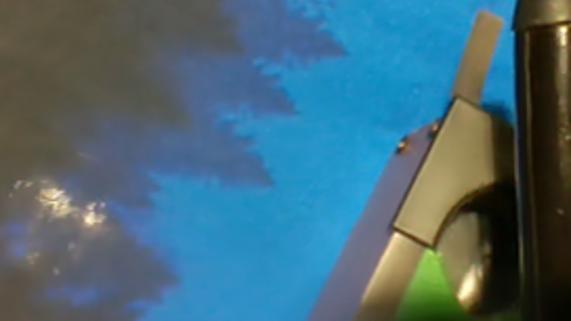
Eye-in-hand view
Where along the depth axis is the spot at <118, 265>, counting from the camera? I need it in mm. 298
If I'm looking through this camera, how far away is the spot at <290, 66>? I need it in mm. 309
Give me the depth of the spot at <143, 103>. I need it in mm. 303
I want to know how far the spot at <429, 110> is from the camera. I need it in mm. 312
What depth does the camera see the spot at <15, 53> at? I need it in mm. 301
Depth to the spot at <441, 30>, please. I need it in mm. 315
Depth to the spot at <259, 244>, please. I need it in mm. 302
